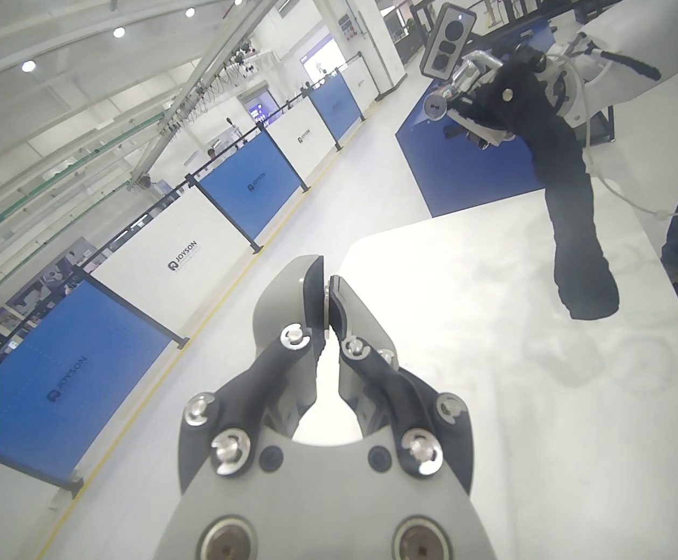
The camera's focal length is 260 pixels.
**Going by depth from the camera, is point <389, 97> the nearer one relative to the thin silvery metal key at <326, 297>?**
No.

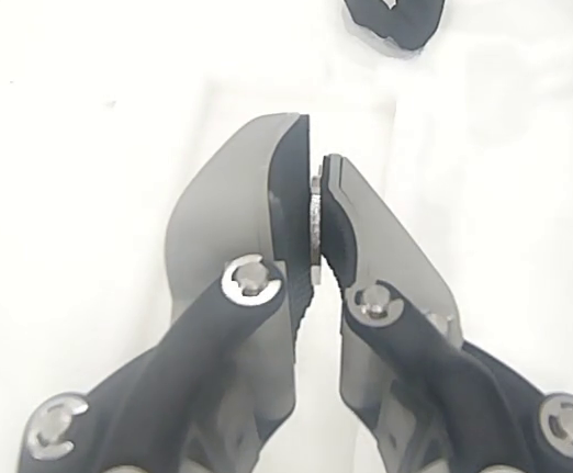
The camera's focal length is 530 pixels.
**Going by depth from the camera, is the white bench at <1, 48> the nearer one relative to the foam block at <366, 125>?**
No.

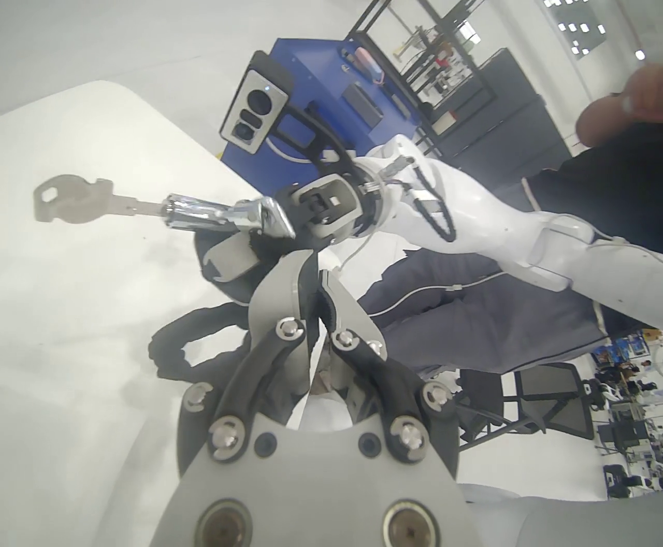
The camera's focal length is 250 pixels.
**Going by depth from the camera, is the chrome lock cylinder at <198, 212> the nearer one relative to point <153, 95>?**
Yes.

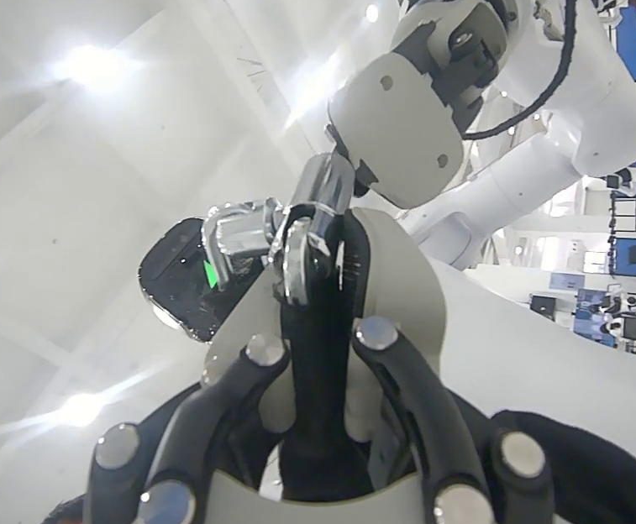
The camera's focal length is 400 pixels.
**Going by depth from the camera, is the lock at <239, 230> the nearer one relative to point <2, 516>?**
Yes.

